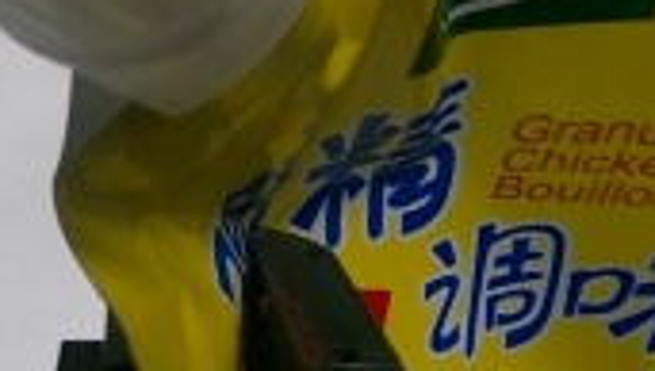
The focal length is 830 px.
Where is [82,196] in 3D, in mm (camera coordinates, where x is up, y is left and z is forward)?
(-1, 23, 75)

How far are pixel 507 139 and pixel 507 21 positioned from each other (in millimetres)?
14

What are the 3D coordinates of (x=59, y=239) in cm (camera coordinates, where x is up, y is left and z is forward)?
(-2.0, 10.1, 30.3)

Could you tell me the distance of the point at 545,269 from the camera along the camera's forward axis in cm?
11.0

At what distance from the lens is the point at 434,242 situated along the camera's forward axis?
4.23 inches

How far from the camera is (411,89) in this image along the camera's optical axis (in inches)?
3.80

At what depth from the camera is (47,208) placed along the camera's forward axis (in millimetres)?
319

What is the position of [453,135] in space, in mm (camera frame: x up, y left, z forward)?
(6, -14, 102)

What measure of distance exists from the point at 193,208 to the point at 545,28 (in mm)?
44

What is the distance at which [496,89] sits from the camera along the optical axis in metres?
0.101

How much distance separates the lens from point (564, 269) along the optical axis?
0.110m

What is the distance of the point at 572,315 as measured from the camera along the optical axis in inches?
4.51

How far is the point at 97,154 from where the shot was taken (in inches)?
2.95

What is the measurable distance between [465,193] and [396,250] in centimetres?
1.1

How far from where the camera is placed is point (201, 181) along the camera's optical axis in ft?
0.264
